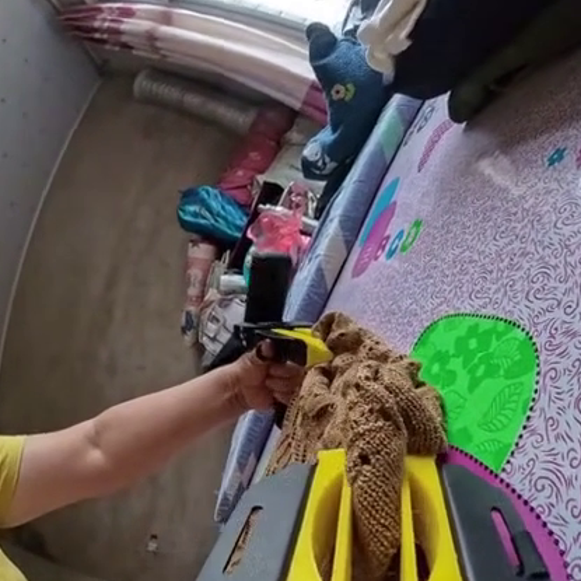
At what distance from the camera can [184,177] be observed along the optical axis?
3540mm

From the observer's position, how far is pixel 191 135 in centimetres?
356.5

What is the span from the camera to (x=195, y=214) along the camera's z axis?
3076mm

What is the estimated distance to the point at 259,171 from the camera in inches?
125.28

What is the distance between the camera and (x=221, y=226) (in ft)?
9.98

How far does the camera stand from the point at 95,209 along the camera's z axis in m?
3.48

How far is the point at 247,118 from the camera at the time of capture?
3.37 meters

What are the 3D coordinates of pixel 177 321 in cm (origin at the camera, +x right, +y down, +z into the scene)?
(-98.8, 22.5, 347.4)

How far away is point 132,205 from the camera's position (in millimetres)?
3504

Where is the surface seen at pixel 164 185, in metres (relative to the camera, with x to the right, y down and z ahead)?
(-1.097, -0.968, 3.526)

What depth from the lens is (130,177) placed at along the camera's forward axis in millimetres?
3508

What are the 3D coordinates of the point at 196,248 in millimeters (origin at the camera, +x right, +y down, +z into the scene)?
(-717, -346, 3136)
